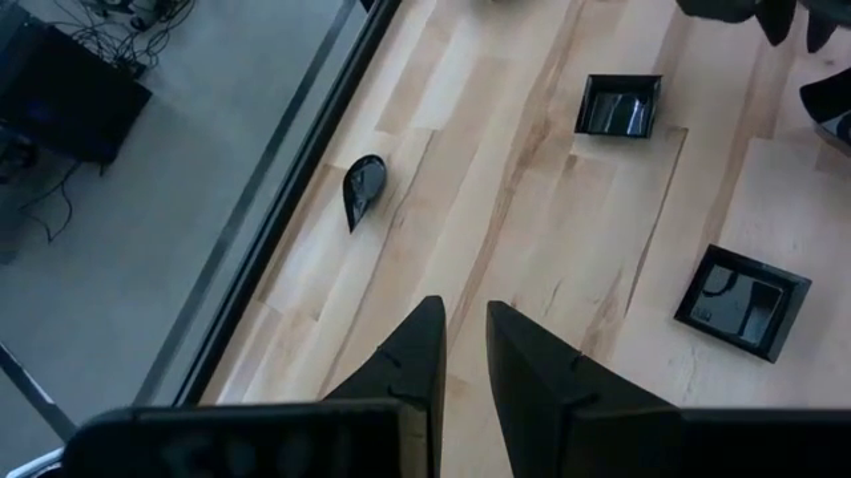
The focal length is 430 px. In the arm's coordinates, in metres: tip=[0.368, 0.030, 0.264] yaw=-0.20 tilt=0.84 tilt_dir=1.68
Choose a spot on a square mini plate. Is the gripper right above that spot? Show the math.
Square mini plate: at (742, 299)
Spot straight below the gripper: (552, 403)
Gap right in the picture ≈ 0.138 m
Gap up in the picture ≈ 0.062 m
Picture right, in the arm's axes = (cos(yaw), sin(yaw)) = (cos(-0.20), sin(-0.20)) = (0.980, -0.199)
Picture up, in the arm's axes = (-sin(yaw), cos(yaw)) = (0.199, 0.980)
Move = gap right × picture right + gap up × picture up = 0.138 × (0.980, -0.199) + 0.062 × (0.199, 0.980) = (0.148, 0.033) m
Goal = tip + move = (0.368, 0.030) + (0.148, 0.033) = (0.516, 0.063) m
Length of the move = √(0.148² + 0.033²) = 0.152 m
Lined up (within 0.02 m)? 0.152 ≥ 0.02, so no
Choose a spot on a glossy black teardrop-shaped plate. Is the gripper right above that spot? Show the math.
Glossy black teardrop-shaped plate: at (364, 179)
Spot straight below the gripper: (552, 403)
Gap right in the picture ≈ -0.164 m
Gap up in the picture ≈ 0.227 m
Picture right, in the arm's axes = (cos(yaw), sin(yaw)) = (cos(-0.20), sin(-0.20)) = (0.980, -0.199)
Picture up, in the arm's axes = (-sin(yaw), cos(yaw)) = (0.199, 0.980)
Move = gap right × picture right + gap up × picture up = -0.164 × (0.980, -0.199) + 0.227 × (0.199, 0.980) = (-0.116, 0.255) m
Goal = tip + move = (0.368, 0.030) + (-0.116, 0.255) = (0.252, 0.285) m
Length of the move = √((-0.116)² + 0.255²) = 0.280 m
Lined up (within 0.02 m)? 0.280 ≥ 0.02, so no
